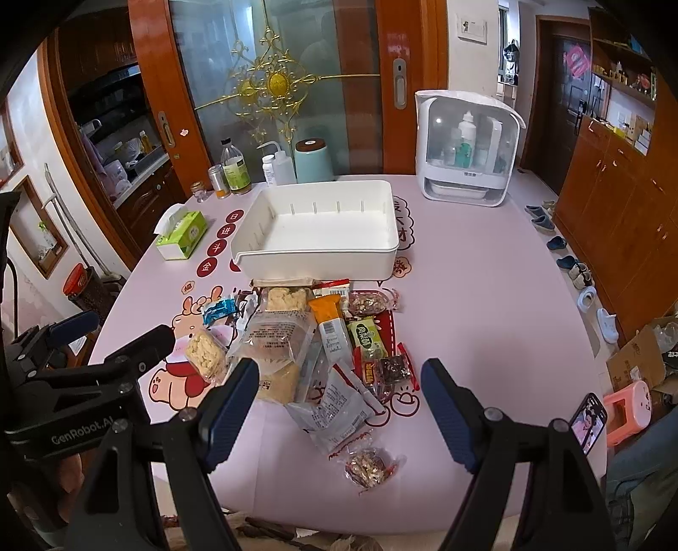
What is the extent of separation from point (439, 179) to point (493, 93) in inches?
14.85

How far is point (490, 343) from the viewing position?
38.2 centimetres

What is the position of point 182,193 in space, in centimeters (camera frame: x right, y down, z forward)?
(-122.5, -76.8, 163.6)

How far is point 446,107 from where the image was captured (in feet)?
1.514

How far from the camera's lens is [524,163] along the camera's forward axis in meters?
2.145

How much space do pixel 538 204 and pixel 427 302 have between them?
2.364 m

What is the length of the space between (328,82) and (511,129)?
516 millimetres

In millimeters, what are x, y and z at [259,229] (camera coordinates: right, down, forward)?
(-190, -148, 579)

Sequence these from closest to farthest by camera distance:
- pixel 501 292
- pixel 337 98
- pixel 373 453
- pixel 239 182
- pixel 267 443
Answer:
pixel 373 453, pixel 267 443, pixel 501 292, pixel 337 98, pixel 239 182

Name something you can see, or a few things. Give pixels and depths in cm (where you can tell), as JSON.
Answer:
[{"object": "empty white plastic bin", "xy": [318, 259], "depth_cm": 44.4}, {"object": "green bar", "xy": [367, 337], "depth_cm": 39.8}, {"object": "puffed rice cake", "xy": [206, 354], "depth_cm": 38.7}, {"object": "nut candy", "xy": [369, 464], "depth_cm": 27.1}, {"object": "large clear cracker bag", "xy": [276, 339]}, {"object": "pink tablecloth", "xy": [487, 297], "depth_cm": 44.0}]

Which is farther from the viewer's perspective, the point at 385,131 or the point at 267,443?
the point at 385,131

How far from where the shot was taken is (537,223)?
1.645 m

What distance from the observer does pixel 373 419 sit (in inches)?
13.06

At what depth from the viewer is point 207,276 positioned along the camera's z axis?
545 mm

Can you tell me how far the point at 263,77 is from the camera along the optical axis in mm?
548

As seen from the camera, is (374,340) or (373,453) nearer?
(373,453)

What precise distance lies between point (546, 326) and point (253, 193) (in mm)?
875

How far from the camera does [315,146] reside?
0.645 metres
